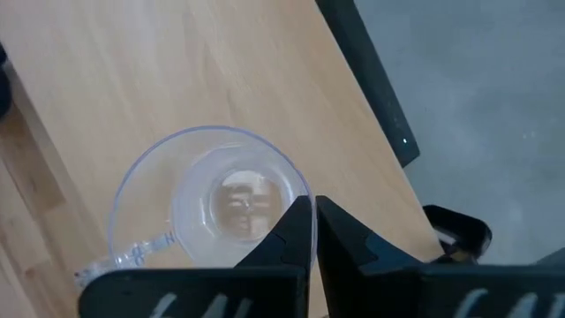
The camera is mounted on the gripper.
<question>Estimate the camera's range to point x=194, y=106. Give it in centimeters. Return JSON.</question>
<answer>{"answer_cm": 18.9}</answer>
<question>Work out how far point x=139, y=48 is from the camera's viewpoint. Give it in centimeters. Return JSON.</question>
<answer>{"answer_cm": 18.9}</answer>
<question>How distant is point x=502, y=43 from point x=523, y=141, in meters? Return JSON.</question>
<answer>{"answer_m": 0.414}</answer>
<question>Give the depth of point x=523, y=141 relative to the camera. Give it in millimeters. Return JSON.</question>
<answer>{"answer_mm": 1162}</answer>
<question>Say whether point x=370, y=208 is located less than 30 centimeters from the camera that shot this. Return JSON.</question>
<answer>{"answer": true}</answer>
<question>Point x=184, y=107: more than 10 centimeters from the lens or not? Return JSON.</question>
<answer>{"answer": true}</answer>
